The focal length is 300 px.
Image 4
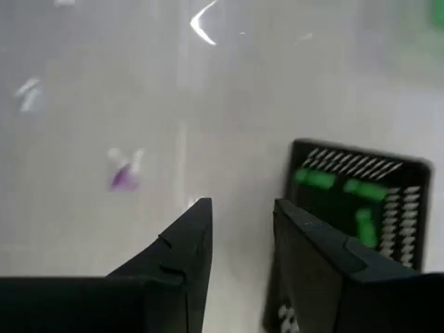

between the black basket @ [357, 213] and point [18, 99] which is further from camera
point [18, 99]
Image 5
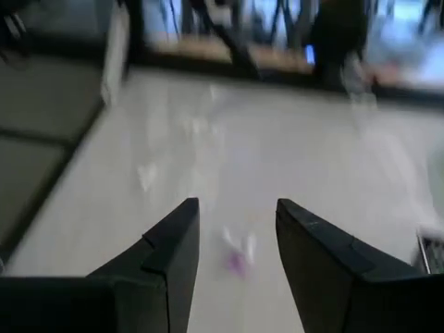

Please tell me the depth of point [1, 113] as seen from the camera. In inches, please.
~16.1 inches
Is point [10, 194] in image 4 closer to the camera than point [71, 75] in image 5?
yep
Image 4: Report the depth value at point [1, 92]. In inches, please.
~12.8 inches
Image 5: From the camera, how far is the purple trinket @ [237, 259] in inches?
~11.5 inches
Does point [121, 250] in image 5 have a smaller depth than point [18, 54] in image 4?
yep
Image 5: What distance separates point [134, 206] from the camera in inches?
~12.6 inches
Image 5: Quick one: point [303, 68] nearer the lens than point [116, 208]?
nope
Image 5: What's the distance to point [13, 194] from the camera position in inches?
~12.3 inches
